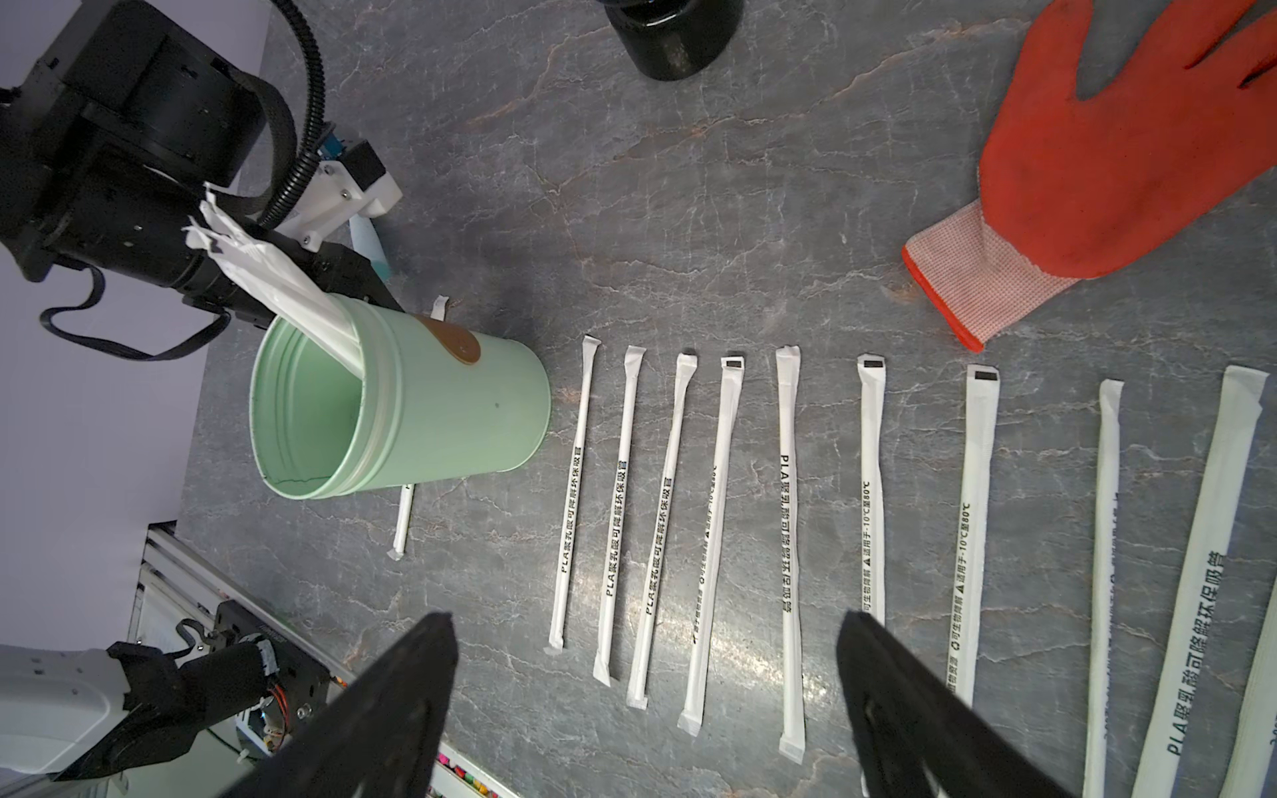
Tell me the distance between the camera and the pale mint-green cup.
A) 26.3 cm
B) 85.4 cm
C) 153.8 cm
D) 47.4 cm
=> A
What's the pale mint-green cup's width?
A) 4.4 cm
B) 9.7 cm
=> B
